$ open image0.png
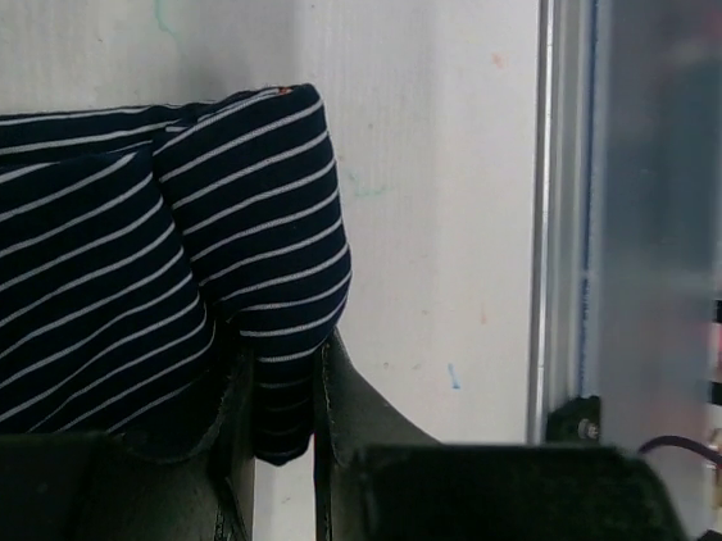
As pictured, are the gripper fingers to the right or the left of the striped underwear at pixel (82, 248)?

right

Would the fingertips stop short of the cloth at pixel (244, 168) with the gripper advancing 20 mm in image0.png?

no

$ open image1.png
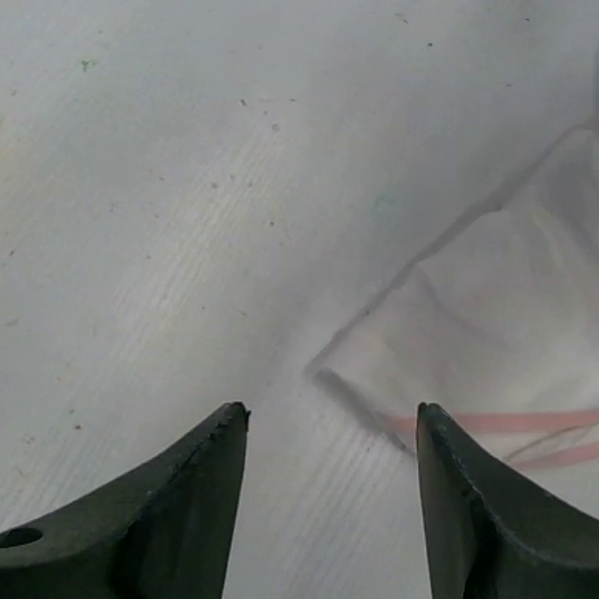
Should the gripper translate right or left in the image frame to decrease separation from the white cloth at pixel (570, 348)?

right

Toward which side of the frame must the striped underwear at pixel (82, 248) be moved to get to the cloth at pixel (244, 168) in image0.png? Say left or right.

right

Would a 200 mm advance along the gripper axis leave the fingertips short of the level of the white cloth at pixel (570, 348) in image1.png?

no

